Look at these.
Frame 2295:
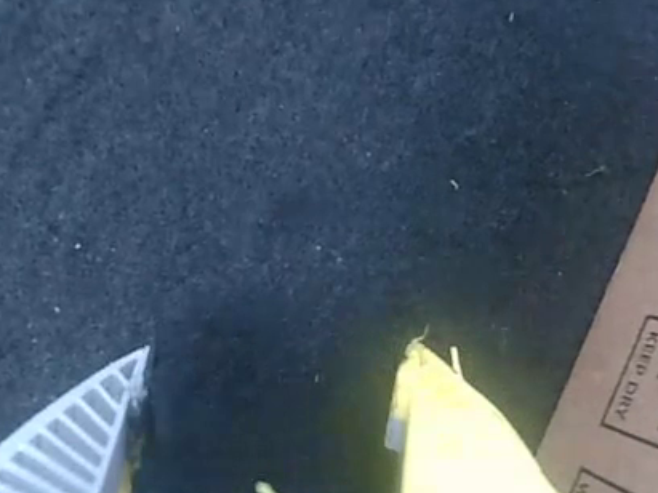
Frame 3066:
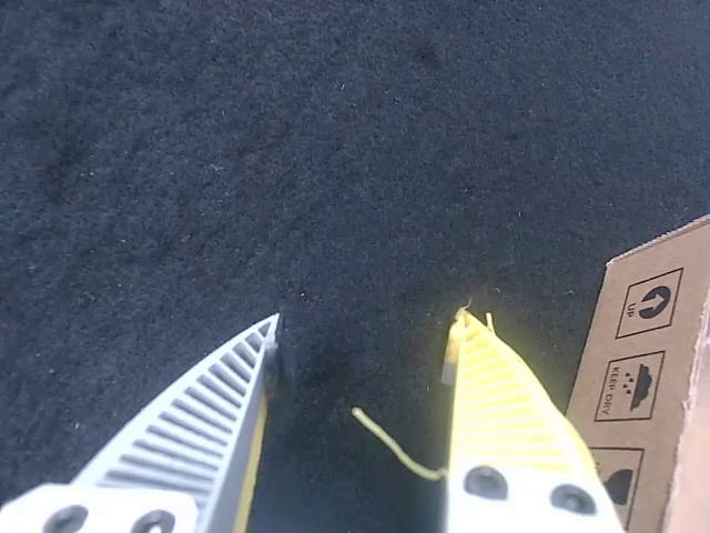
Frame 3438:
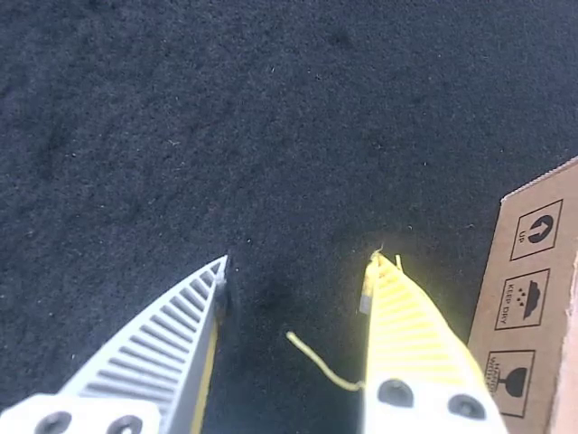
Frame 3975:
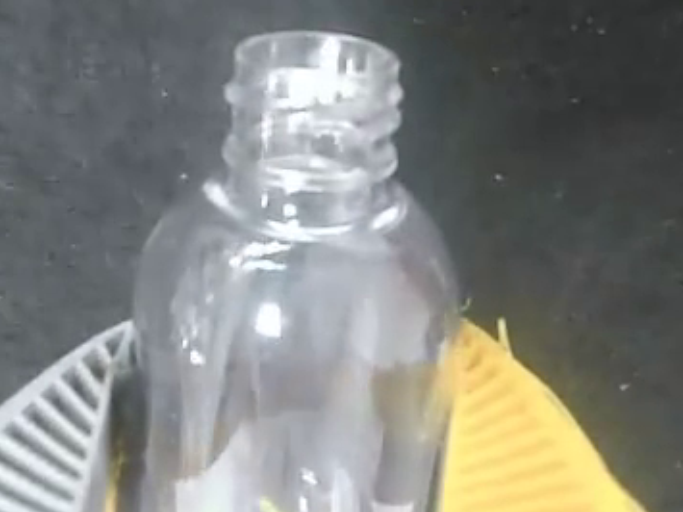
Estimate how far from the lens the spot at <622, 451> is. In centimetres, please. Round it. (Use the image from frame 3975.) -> 19 centimetres.
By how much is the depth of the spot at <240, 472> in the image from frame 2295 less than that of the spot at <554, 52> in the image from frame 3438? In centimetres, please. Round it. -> 11 centimetres.
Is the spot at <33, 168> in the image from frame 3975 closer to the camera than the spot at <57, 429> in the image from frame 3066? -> No.
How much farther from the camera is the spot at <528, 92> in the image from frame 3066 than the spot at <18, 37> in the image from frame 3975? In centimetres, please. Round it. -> 8 centimetres.
